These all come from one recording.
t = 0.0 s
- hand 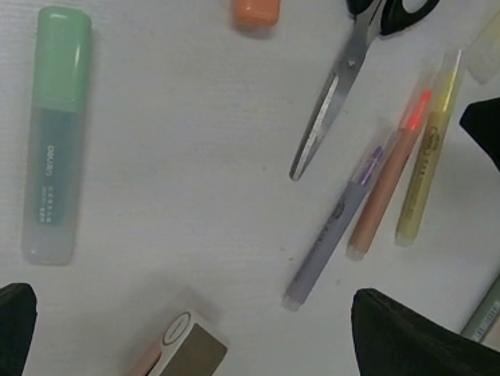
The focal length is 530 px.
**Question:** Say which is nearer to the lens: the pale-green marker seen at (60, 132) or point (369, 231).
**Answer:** The pale-green marker seen at (60, 132).

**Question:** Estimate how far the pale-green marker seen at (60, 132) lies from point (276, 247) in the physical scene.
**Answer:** Around 13.3 centimetres.

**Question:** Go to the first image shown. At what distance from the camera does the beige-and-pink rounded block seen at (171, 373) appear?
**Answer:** Around 24.5 centimetres.

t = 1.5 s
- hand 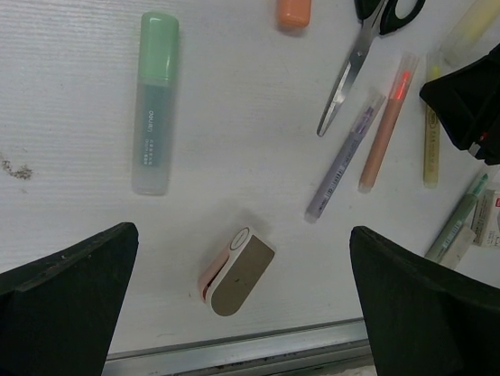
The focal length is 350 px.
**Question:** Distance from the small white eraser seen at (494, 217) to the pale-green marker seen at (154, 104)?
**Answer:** Around 33.1 centimetres.

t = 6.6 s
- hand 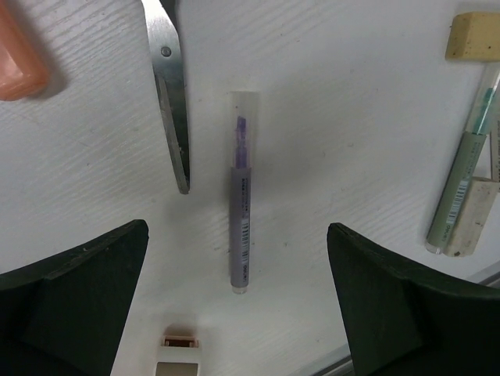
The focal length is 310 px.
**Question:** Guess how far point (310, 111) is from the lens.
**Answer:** Around 16.4 centimetres.

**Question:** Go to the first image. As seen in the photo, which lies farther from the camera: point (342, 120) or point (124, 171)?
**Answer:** Point (342, 120).

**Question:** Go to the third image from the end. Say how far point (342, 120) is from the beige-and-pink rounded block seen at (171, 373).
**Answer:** Around 16.8 centimetres.

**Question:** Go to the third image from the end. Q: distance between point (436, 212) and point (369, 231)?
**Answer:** Around 5.4 centimetres.

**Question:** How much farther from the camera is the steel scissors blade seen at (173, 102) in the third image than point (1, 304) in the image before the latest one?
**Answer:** 7.7 centimetres.

